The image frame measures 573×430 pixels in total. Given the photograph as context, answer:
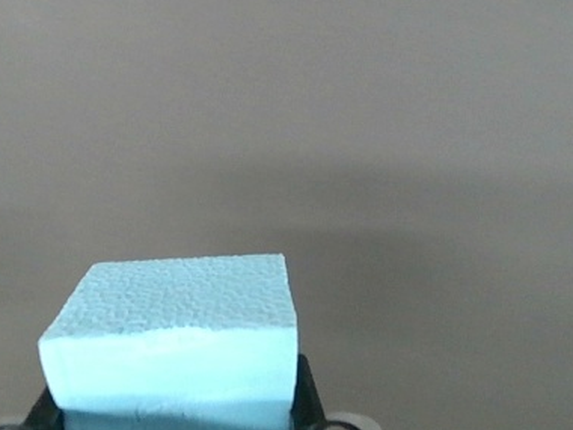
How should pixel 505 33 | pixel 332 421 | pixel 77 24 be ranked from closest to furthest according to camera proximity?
pixel 332 421 < pixel 77 24 < pixel 505 33

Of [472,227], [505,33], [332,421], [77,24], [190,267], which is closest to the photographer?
[332,421]

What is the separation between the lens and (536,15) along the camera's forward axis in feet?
1.246

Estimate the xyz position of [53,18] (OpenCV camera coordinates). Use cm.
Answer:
(-14.1, -11.8, 33.5)

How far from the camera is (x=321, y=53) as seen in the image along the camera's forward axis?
36.6cm

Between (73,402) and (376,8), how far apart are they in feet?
1.011

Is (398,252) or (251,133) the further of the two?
(398,252)

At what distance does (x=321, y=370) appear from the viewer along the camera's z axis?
0.426 m

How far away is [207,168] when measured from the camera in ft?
1.228

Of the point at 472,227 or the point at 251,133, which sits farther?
the point at 472,227

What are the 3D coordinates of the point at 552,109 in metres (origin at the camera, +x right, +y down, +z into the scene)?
(0.173, -0.070, 0.399)

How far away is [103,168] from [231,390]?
10.50 inches

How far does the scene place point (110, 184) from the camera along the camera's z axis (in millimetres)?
368

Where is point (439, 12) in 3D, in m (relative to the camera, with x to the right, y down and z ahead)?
(0.095, -0.126, 0.370)

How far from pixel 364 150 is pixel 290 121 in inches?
2.06

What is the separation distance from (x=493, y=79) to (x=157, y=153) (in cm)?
22.1

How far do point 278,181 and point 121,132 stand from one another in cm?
10.6

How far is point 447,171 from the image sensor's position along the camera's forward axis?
1.311 ft

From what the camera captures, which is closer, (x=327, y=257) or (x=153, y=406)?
(x=153, y=406)

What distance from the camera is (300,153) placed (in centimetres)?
38.1

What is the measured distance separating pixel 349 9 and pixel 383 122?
7.5 centimetres

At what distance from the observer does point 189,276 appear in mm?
151

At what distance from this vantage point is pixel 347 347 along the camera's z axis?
42.4cm
